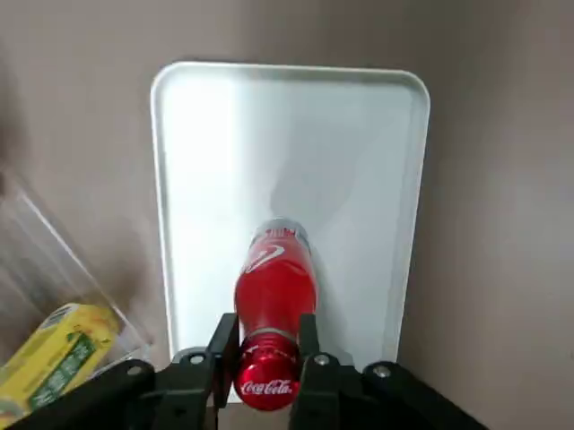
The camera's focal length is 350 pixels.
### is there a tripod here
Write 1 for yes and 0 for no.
0

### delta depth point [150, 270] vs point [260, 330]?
229 mm.

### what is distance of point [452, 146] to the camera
368 mm.

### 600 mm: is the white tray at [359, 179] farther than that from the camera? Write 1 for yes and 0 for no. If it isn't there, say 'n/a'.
0

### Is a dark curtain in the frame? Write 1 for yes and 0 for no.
0

